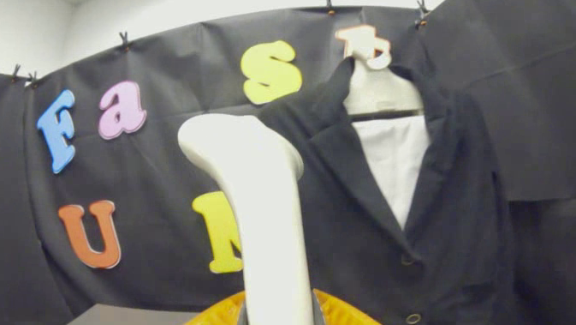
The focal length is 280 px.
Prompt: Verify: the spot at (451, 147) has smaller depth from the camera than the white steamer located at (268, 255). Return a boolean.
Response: false

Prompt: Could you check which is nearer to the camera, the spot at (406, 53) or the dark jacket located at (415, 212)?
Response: the dark jacket located at (415, 212)

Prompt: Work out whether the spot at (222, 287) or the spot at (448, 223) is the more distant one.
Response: the spot at (222, 287)

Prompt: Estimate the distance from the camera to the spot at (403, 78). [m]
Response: 0.419m

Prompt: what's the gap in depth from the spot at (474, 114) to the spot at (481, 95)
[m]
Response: 0.248m

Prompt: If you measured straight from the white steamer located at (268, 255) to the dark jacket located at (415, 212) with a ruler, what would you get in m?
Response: 0.302m

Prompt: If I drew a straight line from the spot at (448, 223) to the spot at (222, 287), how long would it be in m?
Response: 0.759m

